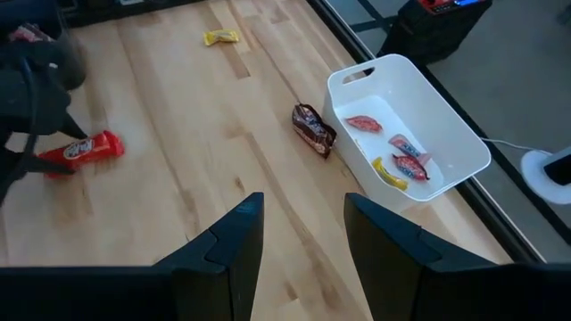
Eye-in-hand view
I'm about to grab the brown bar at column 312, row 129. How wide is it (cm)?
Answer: 3.7 cm
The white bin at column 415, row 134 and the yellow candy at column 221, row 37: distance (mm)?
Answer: 349 mm
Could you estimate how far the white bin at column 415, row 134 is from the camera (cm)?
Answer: 43.7 cm
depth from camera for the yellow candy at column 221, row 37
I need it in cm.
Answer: 48.2 cm
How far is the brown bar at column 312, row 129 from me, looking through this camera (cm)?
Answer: 39.7 cm
